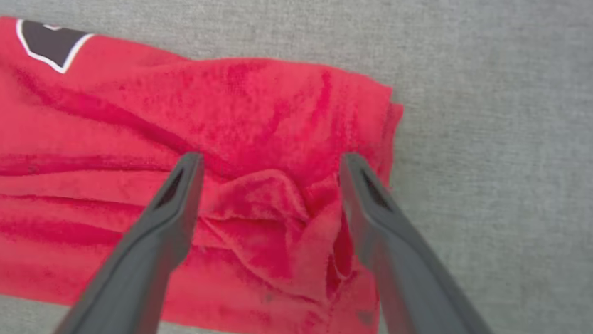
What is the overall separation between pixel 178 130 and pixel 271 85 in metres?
0.046

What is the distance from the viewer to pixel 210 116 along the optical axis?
0.480 feet

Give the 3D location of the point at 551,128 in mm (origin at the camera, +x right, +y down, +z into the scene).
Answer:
(106, -16, 152)

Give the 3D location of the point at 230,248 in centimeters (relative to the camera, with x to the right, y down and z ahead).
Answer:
(-2.8, 3.4, 14.8)

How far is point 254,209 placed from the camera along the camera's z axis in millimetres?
143

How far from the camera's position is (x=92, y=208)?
0.520ft

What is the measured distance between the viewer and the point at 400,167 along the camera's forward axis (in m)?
0.156

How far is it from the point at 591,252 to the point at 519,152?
0.049 meters

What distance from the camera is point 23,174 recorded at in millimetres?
161

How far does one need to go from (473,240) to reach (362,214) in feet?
0.298

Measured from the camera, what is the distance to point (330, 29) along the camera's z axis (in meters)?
0.158

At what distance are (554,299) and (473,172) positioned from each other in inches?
2.39

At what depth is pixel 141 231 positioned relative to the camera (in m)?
0.076

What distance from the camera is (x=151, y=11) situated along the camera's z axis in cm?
16.3

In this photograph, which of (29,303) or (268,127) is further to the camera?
(29,303)

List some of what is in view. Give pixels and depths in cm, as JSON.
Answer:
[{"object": "garment", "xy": [61, 124], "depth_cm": 15.4}]

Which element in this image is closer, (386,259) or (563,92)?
(386,259)
